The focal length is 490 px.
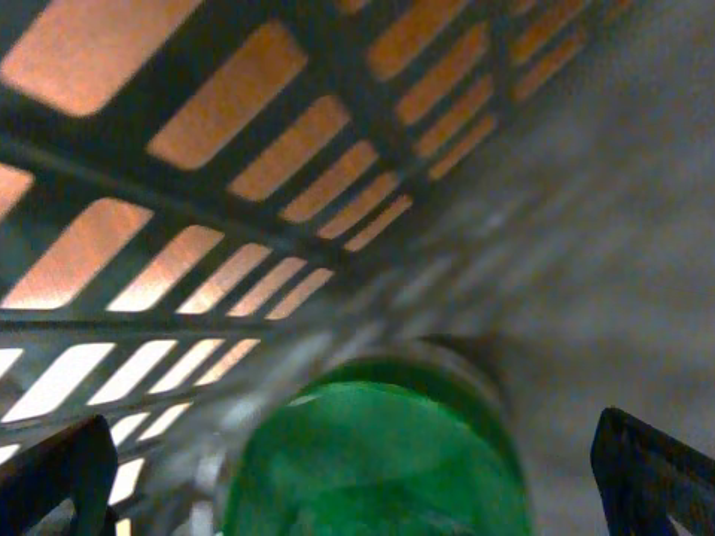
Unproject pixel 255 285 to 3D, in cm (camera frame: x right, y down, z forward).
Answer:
(-2.8, 0.5, 13.4)

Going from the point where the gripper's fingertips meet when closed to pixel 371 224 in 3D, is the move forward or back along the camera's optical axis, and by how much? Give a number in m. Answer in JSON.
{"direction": "forward", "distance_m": 0.060}

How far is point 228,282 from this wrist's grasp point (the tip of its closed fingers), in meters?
0.051

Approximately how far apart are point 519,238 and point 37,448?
151 millimetres

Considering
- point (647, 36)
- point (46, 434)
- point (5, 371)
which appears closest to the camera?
point (5, 371)

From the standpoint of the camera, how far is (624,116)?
16.7cm

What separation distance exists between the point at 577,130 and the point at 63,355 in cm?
16.9

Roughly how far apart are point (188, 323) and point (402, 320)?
0.082m

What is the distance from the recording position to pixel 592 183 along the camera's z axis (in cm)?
16.9

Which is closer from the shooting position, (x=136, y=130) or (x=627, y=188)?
(x=136, y=130)

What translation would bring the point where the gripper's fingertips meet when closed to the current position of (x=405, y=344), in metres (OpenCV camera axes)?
(0.019, -0.006, 0.084)

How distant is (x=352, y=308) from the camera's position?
180 mm

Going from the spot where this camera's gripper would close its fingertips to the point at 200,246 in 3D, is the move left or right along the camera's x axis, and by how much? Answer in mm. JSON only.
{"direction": "left", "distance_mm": 32}

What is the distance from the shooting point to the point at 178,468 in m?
0.189

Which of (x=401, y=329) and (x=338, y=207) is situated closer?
(x=338, y=207)

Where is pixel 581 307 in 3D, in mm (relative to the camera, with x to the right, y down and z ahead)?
(78, 14, 167)

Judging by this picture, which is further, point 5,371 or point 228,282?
point 228,282

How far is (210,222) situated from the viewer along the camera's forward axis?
97 millimetres

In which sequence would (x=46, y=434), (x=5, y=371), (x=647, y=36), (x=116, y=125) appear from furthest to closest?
(x=647, y=36)
(x=46, y=434)
(x=5, y=371)
(x=116, y=125)

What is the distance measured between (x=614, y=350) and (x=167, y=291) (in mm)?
143

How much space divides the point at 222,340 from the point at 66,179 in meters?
0.089

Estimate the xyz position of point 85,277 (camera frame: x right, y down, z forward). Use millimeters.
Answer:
(-48, 2, 84)

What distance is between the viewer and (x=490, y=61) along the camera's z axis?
124mm

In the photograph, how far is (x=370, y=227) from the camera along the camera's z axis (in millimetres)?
157

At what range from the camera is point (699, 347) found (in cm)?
15.8

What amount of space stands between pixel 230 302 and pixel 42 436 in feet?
0.182

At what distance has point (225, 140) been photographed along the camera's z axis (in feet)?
0.269
